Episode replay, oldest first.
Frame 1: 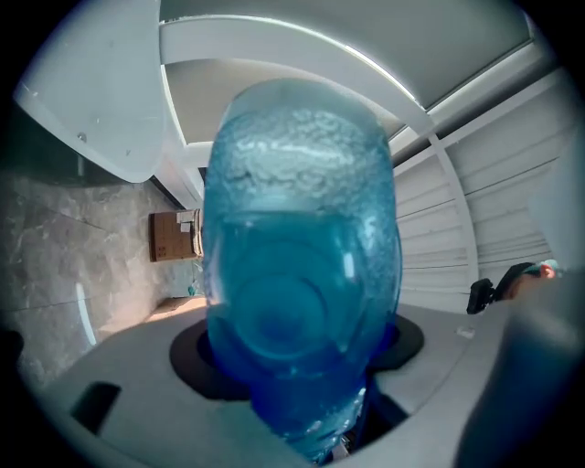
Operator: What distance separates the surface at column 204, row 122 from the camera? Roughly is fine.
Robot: 0.8 metres
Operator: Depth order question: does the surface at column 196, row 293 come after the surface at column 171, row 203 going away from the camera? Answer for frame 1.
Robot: yes
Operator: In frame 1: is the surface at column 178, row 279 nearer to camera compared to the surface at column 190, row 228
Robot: no
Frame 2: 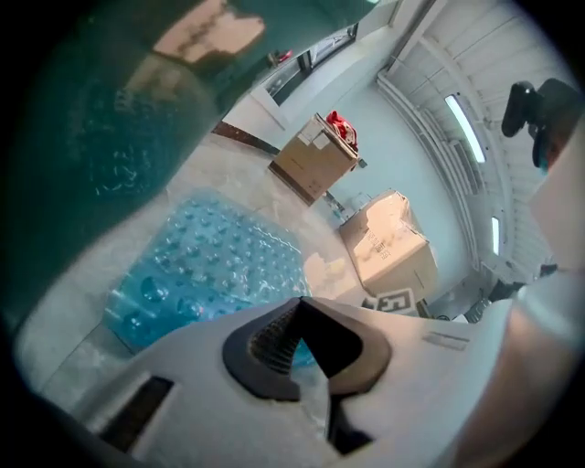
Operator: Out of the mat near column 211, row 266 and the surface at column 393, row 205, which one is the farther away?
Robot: the surface at column 393, row 205
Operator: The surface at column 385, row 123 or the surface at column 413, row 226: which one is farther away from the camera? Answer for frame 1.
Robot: the surface at column 413, row 226
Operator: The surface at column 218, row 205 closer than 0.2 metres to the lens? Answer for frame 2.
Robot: no
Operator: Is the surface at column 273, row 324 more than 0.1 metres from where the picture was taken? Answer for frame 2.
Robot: no
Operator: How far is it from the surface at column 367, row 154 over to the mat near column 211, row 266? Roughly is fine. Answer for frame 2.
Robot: 3.2 metres
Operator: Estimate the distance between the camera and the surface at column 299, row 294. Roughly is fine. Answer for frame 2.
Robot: 0.3 metres
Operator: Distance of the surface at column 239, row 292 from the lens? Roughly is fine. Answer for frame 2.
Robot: 0.2 metres
